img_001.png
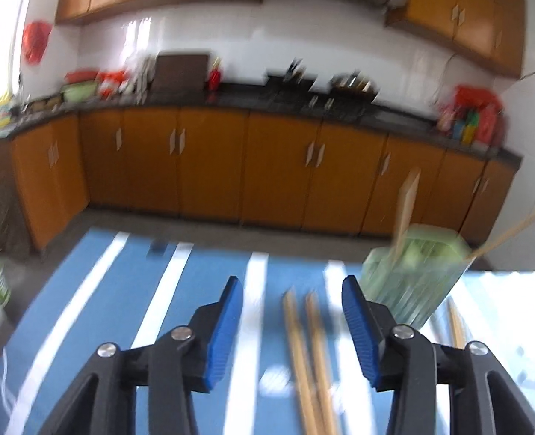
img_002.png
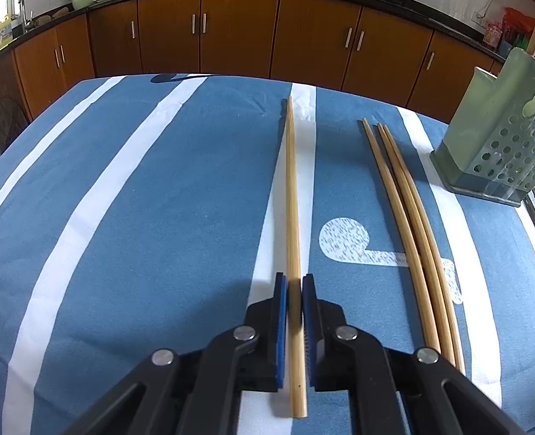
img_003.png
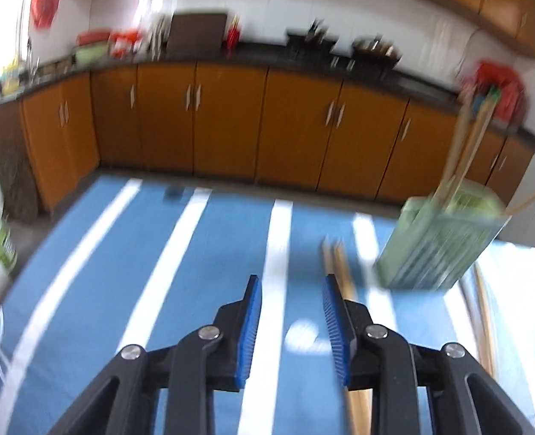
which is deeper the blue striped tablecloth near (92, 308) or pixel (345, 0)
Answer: Pixel (345, 0).
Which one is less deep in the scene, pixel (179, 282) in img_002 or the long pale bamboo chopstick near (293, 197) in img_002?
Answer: Pixel (179, 282) in img_002.
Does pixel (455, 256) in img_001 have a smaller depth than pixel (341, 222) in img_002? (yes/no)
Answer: No.
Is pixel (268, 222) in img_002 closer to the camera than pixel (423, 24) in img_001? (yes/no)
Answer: Yes.
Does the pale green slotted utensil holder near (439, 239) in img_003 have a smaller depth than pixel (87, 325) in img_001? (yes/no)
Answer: Yes.
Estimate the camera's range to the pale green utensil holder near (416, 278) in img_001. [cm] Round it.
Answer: Approx. 25 cm.
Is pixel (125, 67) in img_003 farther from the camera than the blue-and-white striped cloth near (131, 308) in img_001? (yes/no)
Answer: Yes.
